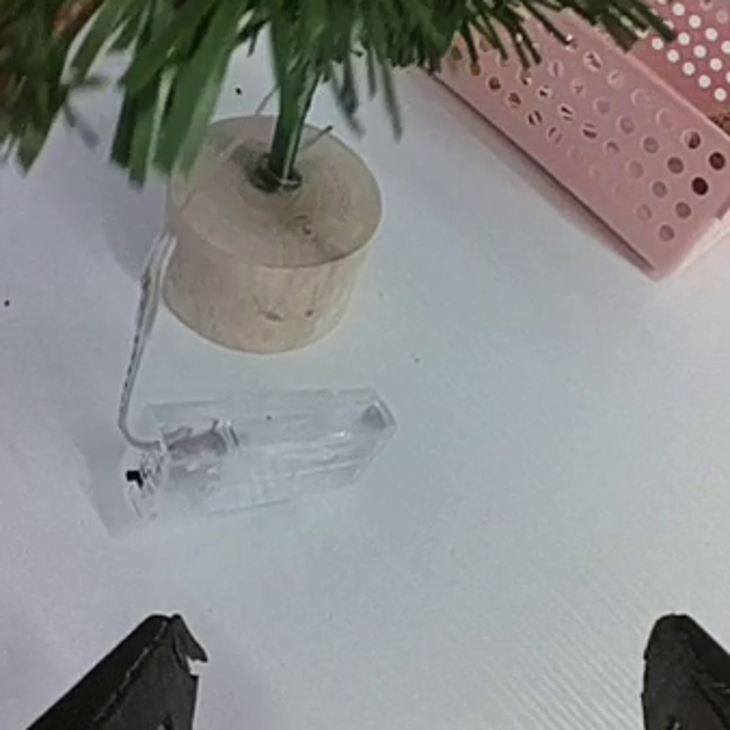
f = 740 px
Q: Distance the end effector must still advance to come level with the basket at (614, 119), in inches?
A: approximately 11 in
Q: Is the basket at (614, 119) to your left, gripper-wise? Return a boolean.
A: false
